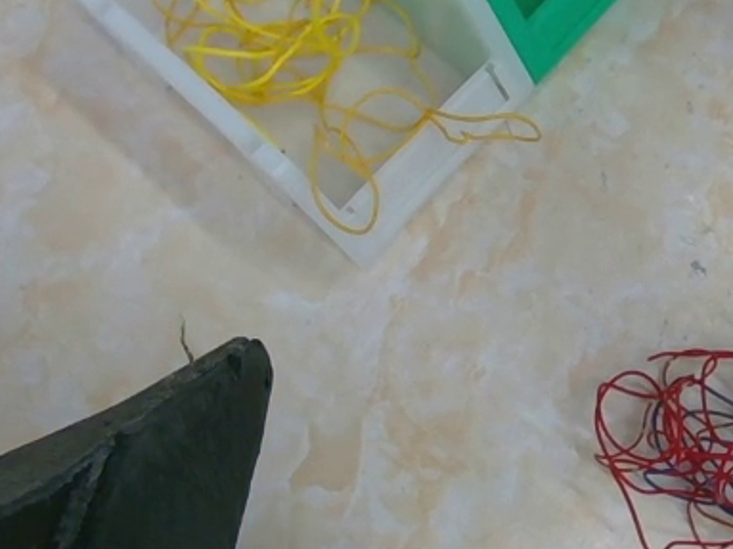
Looking at this photo, what's the depth of the surface at (416, 528) in cm? Tell me briefly.
Roughly 38.5 centimeters from the viewpoint.
What is the distance between the camera and the surface at (458, 496) in cm? Tell me briefly.
Maybe 38.5 centimeters.
Tell me how far it is between the surface at (203, 458) and the surface at (310, 351). (in cm) Tell me briefly.
Just about 28.1 centimeters.
I want the depth gap: how far behind the surface at (203, 458) is the surface at (310, 351) in cm? Tell me briefly.
Roughly 28.1 centimeters farther from the camera.
